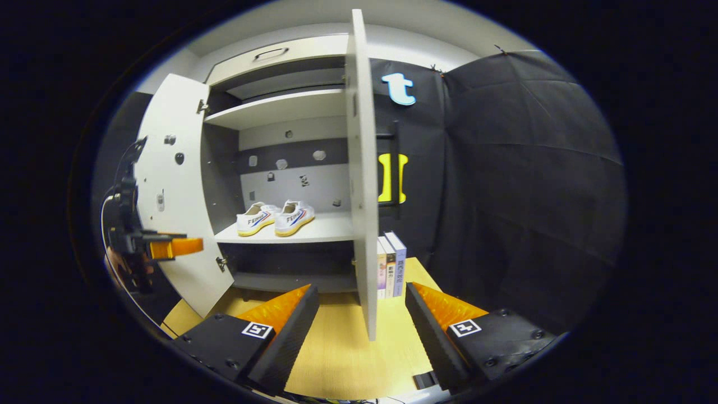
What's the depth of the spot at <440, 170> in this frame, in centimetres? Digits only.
98.3
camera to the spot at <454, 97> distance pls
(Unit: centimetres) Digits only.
77.7
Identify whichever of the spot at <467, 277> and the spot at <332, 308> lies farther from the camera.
spot at <467, 277>
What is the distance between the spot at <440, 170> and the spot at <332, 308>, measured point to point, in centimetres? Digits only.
98.7
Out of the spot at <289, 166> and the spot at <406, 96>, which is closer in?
spot at <289, 166>
